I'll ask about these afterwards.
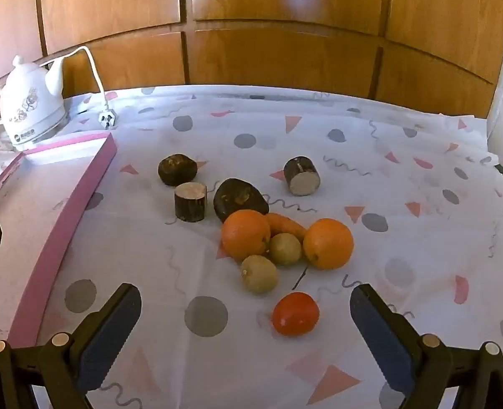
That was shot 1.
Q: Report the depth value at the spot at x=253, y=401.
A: 11.8 centimetres
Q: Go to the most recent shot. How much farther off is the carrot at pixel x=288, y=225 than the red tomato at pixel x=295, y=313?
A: 6.6 centimetres
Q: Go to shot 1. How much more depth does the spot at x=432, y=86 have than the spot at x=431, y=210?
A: 16.9 centimetres
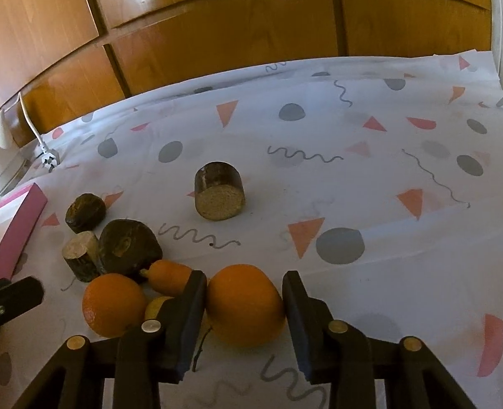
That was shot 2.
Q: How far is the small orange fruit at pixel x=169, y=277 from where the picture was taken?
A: 13.6 centimetres
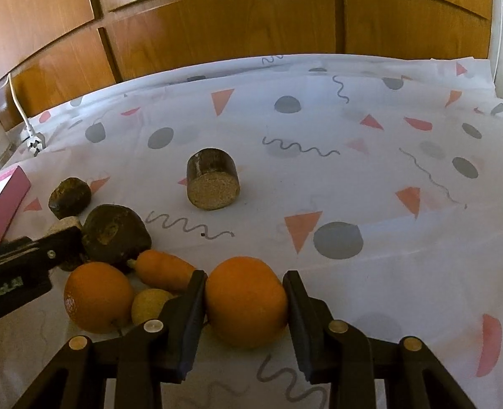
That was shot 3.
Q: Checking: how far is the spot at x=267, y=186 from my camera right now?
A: 18.5 centimetres
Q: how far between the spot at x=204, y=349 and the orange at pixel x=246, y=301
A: 4.0 centimetres
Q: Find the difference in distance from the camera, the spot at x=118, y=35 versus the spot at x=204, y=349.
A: 21.1 centimetres
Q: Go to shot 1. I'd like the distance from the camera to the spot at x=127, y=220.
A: 22.6 centimetres
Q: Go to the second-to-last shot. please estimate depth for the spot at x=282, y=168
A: 21.2 centimetres
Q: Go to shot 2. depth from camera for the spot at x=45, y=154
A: 32.3 centimetres
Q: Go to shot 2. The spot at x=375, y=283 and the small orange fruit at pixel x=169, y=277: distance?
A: 11.5 centimetres
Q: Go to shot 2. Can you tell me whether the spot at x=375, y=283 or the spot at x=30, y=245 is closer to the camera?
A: the spot at x=375, y=283
